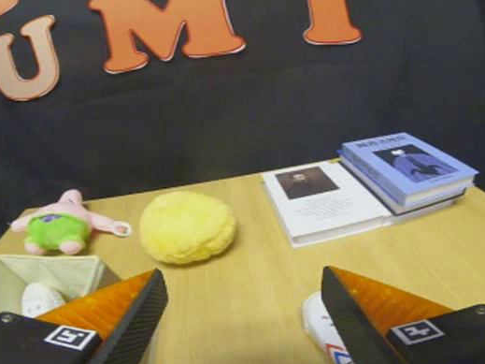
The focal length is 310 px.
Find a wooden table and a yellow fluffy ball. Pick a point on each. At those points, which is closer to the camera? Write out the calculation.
Wooden table: pixel (235, 344), depth ≈ 32.3 cm
Yellow fluffy ball: pixel (187, 226), depth ≈ 45.1 cm
Depths: 32.3 < 45.1
Closer to the camera: wooden table
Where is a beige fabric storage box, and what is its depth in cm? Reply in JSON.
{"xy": [9, 277], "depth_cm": 30.3}
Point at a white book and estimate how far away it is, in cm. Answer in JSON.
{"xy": [322, 200], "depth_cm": 58.2}
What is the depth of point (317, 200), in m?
0.58
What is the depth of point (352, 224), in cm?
49.5
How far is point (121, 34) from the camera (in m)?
0.66
